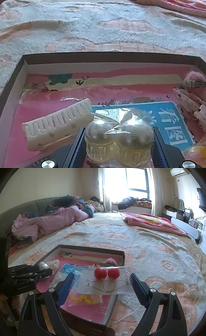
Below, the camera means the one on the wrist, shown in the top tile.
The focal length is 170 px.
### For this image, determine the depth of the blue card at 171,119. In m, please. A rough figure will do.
0.21 m

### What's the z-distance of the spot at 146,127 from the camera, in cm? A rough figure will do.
10 cm

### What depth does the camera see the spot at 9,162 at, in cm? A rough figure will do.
15 cm

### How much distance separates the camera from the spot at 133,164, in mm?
97 mm

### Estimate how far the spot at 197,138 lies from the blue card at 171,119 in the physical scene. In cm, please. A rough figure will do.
4 cm

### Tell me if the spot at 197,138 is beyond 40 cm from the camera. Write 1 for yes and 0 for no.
0

